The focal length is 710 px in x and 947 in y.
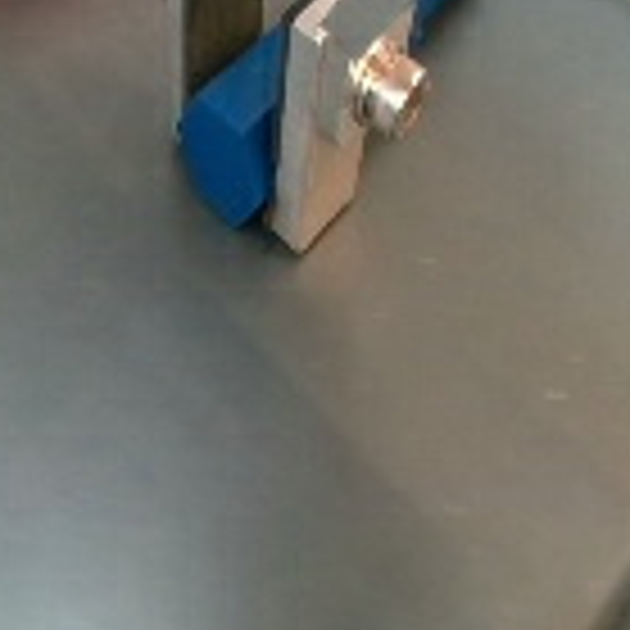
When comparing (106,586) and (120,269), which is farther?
(120,269)

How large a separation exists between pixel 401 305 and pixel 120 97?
7.3cm

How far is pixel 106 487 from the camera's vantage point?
0.116m

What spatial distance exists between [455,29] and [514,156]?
0.034 m

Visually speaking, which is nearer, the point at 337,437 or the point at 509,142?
the point at 337,437

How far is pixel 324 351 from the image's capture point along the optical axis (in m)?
0.135

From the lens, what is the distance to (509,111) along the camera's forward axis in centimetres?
17.3

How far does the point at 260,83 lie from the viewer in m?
0.146

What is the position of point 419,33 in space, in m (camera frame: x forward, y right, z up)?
(0.179, 0.025, 0.052)

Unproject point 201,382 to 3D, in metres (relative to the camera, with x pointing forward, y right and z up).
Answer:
(0.128, -0.021, -0.009)

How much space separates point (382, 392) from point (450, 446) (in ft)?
0.045

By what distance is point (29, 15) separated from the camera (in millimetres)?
167

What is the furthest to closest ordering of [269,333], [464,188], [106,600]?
1. [464,188]
2. [269,333]
3. [106,600]

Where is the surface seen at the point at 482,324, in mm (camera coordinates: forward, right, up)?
(142, 32, -1)

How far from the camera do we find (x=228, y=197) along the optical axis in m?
0.141

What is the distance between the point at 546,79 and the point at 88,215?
0.112m

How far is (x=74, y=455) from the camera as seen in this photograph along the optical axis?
4.63 inches

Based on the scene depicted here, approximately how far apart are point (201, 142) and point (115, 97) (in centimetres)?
3.0

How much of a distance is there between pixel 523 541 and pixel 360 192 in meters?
0.062

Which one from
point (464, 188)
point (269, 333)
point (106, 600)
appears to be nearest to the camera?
point (106, 600)

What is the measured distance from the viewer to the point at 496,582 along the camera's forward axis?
0.391 feet

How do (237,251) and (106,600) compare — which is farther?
(237,251)

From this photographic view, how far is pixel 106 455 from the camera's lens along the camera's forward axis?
0.388ft
